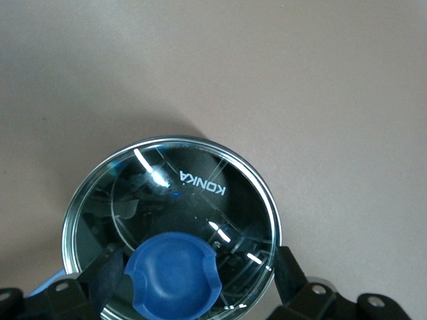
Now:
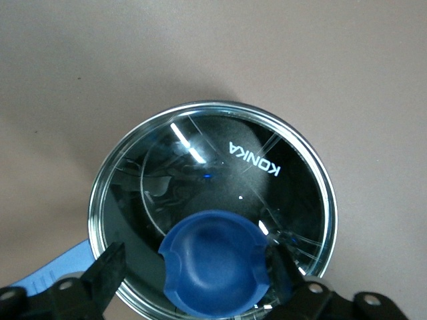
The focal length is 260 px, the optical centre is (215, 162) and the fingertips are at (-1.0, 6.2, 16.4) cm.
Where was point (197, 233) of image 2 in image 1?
[157, 253]
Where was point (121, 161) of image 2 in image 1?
[90, 191]
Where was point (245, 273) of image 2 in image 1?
[201, 281]
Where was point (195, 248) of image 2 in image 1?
[157, 265]
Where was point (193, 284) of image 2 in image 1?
[159, 296]
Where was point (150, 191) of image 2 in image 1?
[121, 215]
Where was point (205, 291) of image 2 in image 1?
[170, 300]
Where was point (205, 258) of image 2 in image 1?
[166, 273]
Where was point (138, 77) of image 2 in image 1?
[100, 113]
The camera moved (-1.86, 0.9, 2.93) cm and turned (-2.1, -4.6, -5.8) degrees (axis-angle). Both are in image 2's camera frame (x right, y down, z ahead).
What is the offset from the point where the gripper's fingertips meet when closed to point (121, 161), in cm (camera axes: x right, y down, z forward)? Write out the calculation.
Match in image 1: (90, 191)
Lens distortion: small
With the camera's turn undone = (90, 191) rotated by (2.1, 4.6, 5.8) degrees = (113, 169)
Parallax in x = 113 - 121 = -8 px, too small to triangulate
Depth by eye ~ 17.7 cm
Right of the camera = (x - centre x) * depth / focal length = (121 - 215) * 17.7 / 260 = -6.4 cm
Down from the camera = (y - centre y) * depth / focal length = (161 - 162) * 17.7 / 260 = -0.1 cm
Offset = (right, down, depth) - fingertips = (-6.4, -0.1, 17.7) - (-1.0, 6.2, 16.4) = (-5.4, -6.3, 1.3) cm
Would closing now pinch that exact spot? no
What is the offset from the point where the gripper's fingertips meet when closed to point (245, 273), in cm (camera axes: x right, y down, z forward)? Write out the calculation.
Match in image 1: (201, 281)
Lens distortion: small
With the camera's turn undone = (201, 281) rotated by (2.1, 4.6, 5.8) degrees = (211, 268)
Parallax in x = 211 - 245 = -34 px
Pixels from centre = 211 - 215 = -4 px
Depth = (focal length * move right - pixels from centre * move ahead) / parallax = (260 * (-1.86) - (-4) * 2.93) / (-34) = (-483.6 - (-11.72)) / (-34) = -471.88 / (-34) = 13.9 cm
Right of the camera = (x - centre x) * depth / focal length = (245 - 215) * 13.9 / 260 = 1.6 cm
Down from the camera = (y - centre y) * depth / focal length = (273 - 162) * 13.9 / 260 = 5.9 cm
Offset = (right, down, depth) - fingertips = (1.6, 5.9, 13.9) - (-1.0, 6.2, 16.4) = (2.6, -0.3, -2.5) cm
Would closing now pinch that exact spot? maybe
